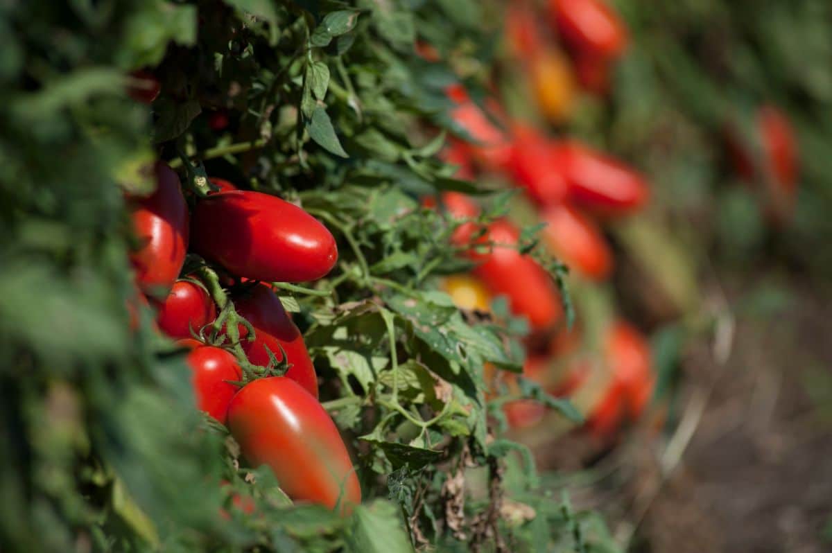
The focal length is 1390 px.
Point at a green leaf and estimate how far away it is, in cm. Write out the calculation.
Location: (324, 132)
Endpoints: (312, 112), (340, 156)
Size in pixels = sqrt((340 - 312)^2 + (156 - 112)^2) = 52 px
Real size ≈ 2.4 cm
Distance = focal length * real size / size in pixels = 1390 * 2.4 / 52 = 64.2 cm
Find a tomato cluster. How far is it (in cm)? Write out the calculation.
Location: (245, 324)
Endpoints: (161, 162), (328, 506)
Size in pixels = sqrt((328 - 161)^2 + (506 - 162)^2) = 382 px
Real size ≈ 16.3 cm
Distance = focal length * real size / size in pixels = 1390 * 16.3 / 382 = 59.3 cm
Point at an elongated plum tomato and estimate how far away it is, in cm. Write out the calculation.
Location: (261, 237)
Endpoints: (193, 217), (336, 258)
Size in pixels = sqrt((336 - 193)^2 + (258 - 217)^2) = 149 px
Real size ≈ 6.5 cm
Distance = focal length * real size / size in pixels = 1390 * 6.5 / 149 = 60.6 cm
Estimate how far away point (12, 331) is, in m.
0.46
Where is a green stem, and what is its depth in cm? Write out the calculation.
Location: (301, 290)
Endpoints: (271, 283), (331, 294)
Size in pixels = sqrt((331 - 271)^2 + (294 - 283)^2) = 61 px
Real size ≈ 2.8 cm
Distance = focal length * real size / size in pixels = 1390 * 2.8 / 61 = 63.8 cm
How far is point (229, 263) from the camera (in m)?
0.61
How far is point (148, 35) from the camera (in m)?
0.52
